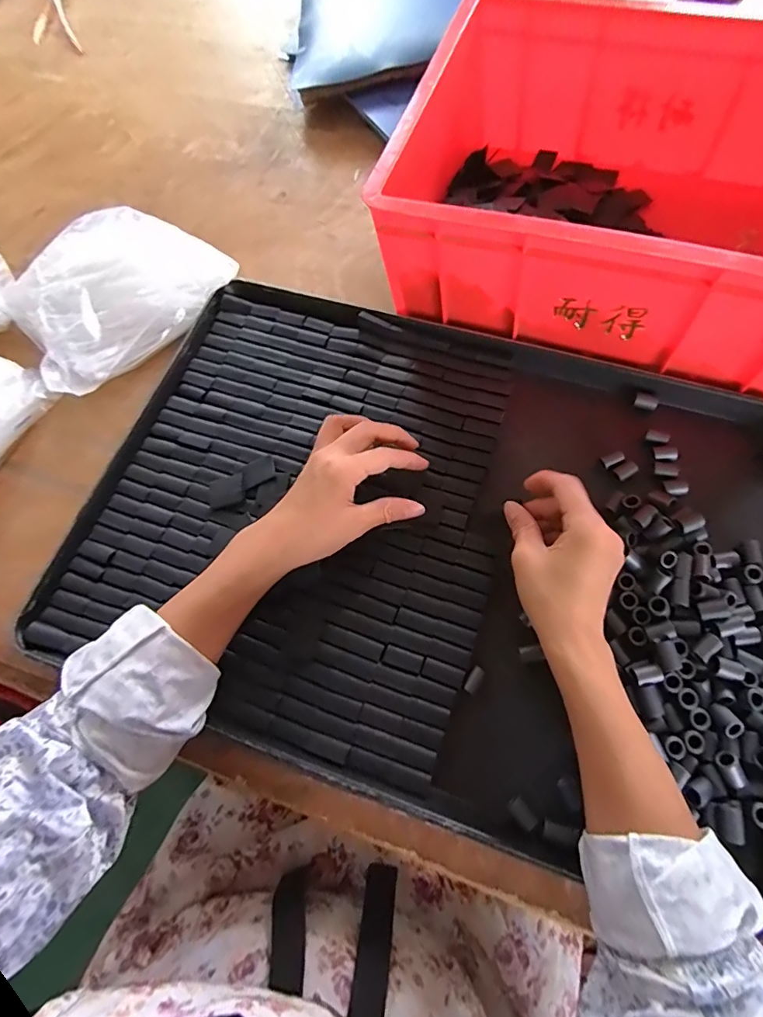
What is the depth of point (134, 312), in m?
0.476
